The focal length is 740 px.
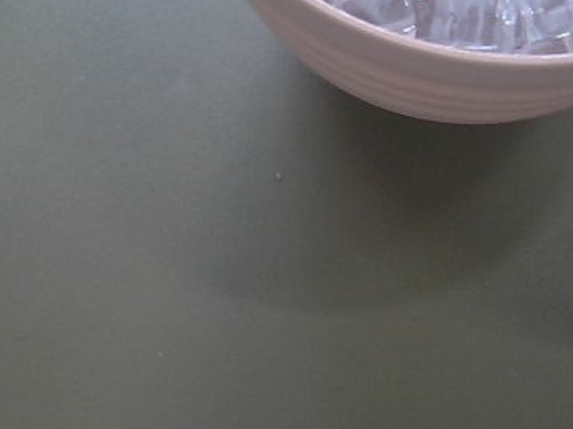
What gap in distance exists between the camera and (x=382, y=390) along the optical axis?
0.277m

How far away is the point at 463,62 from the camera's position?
19.7cm

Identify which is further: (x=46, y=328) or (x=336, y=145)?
(x=336, y=145)

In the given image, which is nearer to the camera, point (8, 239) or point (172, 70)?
point (8, 239)

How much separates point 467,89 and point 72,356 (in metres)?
0.172

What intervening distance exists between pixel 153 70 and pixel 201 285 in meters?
0.096

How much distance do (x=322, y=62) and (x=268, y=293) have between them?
0.314 ft

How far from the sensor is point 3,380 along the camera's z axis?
27.8 cm

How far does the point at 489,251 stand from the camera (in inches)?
11.61

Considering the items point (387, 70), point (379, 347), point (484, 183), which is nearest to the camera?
point (387, 70)

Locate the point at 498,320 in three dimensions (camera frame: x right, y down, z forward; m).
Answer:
(0.084, 0.042, 0.286)

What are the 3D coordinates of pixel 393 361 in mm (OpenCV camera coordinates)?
(41, 56, 280)

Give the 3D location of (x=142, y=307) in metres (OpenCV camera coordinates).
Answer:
(-0.054, 0.035, 0.287)

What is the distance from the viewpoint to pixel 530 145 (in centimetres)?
31.1

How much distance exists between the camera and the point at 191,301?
28.8 cm

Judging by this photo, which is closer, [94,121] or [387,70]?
[387,70]

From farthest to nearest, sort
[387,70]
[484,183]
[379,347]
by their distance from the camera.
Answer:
[484,183] → [379,347] → [387,70]

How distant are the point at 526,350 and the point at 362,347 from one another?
0.212 ft

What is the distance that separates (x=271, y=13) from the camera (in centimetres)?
23.3

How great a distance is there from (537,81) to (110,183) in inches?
6.81

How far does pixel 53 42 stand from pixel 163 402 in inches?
6.23

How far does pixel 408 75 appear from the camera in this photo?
21.2 cm

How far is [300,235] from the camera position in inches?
11.65
